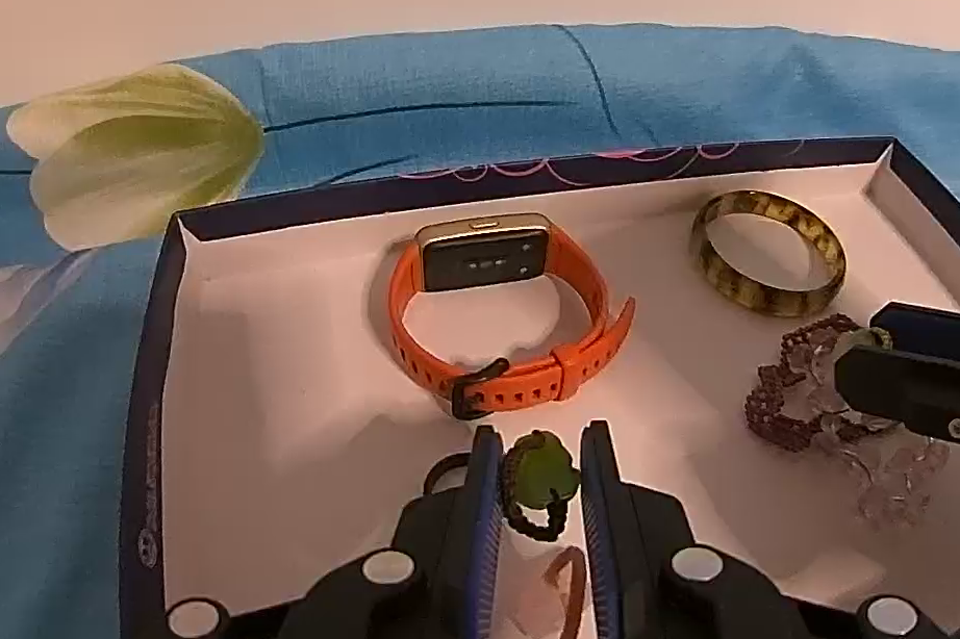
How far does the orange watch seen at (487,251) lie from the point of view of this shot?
About 0.201 meters
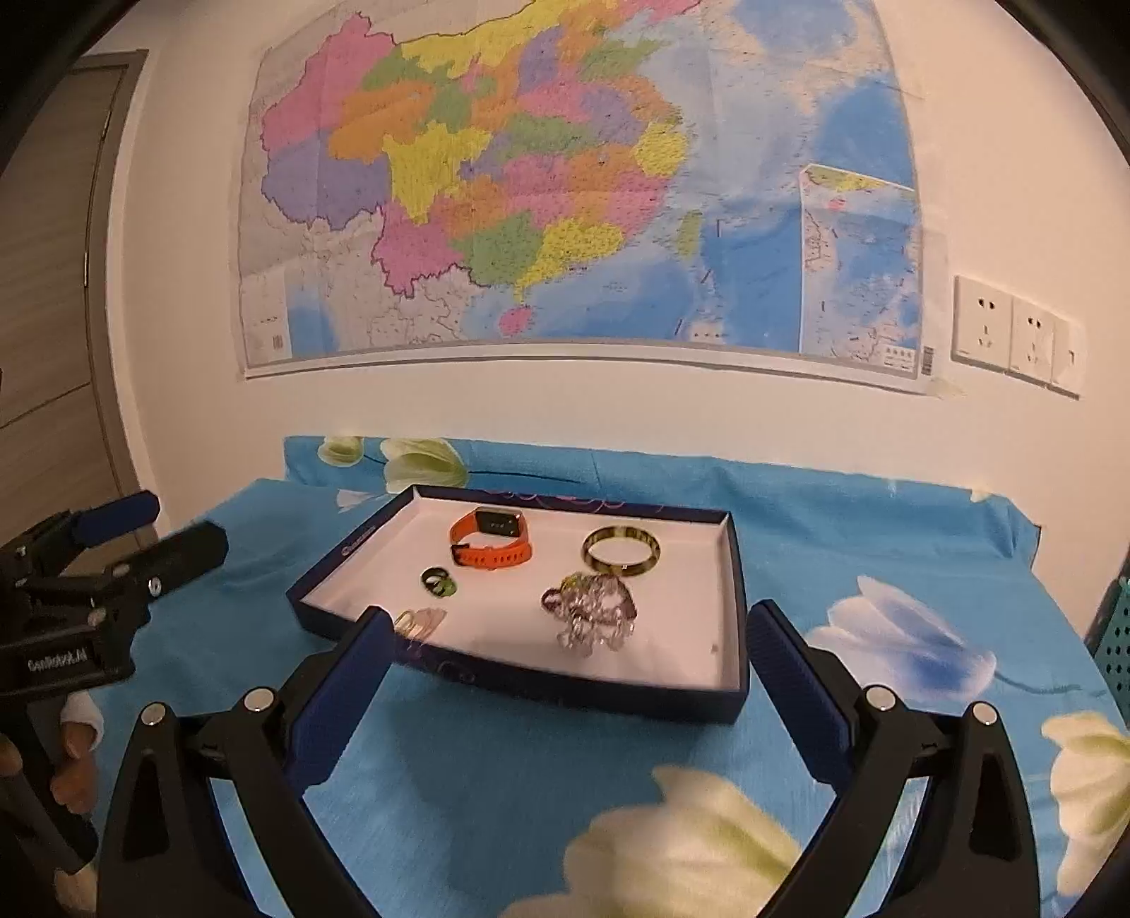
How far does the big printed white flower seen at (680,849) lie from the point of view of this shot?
About 0.133 meters
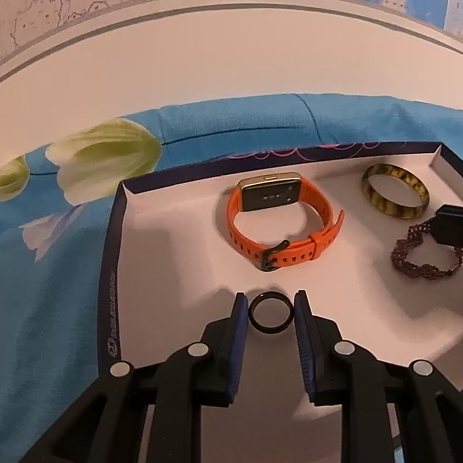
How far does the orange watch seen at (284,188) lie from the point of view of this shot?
About 0.171 meters
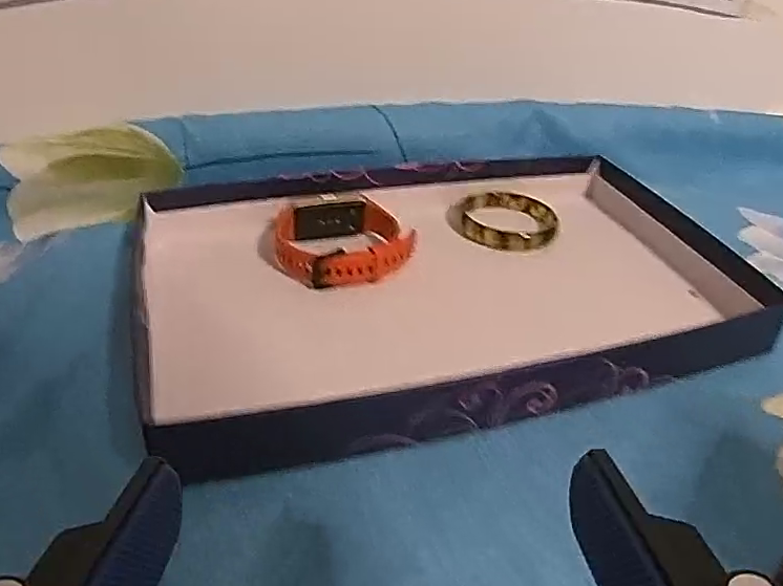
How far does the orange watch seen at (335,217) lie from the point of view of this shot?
About 0.350 meters
